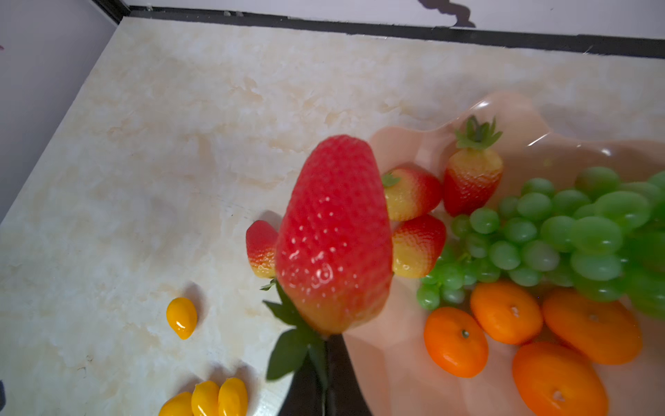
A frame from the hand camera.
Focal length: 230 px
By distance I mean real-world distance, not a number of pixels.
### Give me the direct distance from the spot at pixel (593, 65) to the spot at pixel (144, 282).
A string stretched from the spot at pixel (593, 65) to the spot at pixel (144, 282) would measure 21.4 inches.

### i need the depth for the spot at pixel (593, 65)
The z-distance from the camera to the spot at pixel (593, 65) is 9.3 inches.

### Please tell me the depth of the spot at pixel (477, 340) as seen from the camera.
From where the picture was taken, the spot at pixel (477, 340) is about 6.5 inches away.

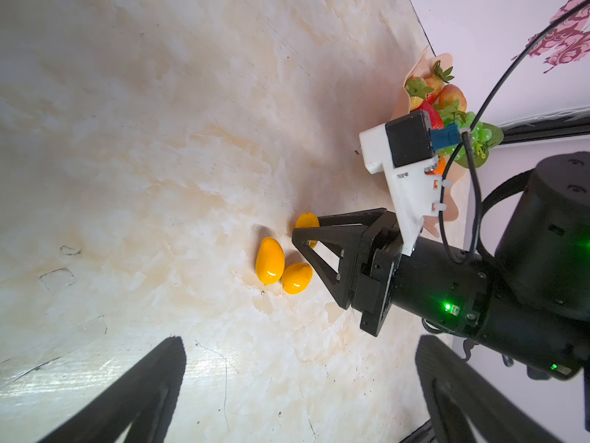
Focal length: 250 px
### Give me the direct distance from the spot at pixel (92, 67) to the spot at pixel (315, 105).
A string stretched from the spot at pixel (92, 67) to the spot at pixel (315, 105) would measure 7.5 inches.

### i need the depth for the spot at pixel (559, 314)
The z-distance from the camera to the spot at pixel (559, 314) is 5.2 inches.

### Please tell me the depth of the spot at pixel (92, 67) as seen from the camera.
From where the picture was taken, the spot at pixel (92, 67) is about 5.5 inches away.

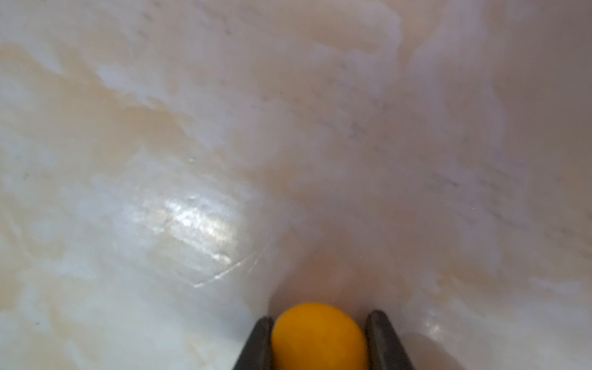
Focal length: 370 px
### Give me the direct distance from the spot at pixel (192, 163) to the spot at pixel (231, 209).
A string stretched from the spot at pixel (192, 163) to the spot at pixel (231, 209) would measure 0.6 inches.

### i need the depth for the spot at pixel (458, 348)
The z-distance from the camera to the spot at pixel (458, 348) is 4.0 inches.

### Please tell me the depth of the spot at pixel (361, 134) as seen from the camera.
From where the picture was taken, the spot at pixel (361, 134) is about 3.4 inches away.

